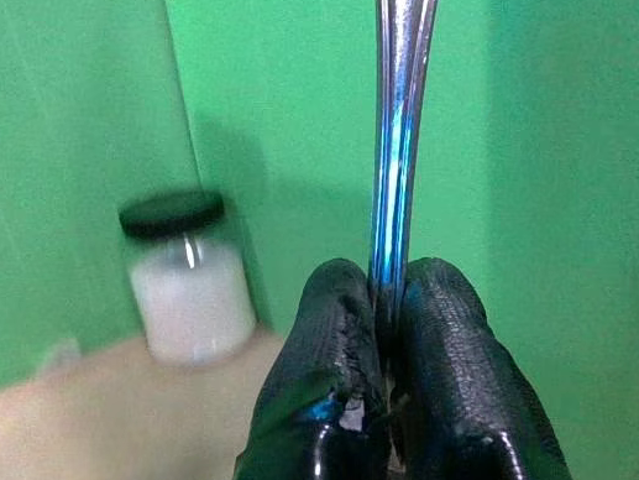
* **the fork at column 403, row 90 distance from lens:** 0.084 metres
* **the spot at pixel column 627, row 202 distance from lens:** 0.212 metres
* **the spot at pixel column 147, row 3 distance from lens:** 0.492 metres
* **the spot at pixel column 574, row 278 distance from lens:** 0.244 metres
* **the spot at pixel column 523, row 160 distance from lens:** 0.246 metres
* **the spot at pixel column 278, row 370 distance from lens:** 0.069 metres
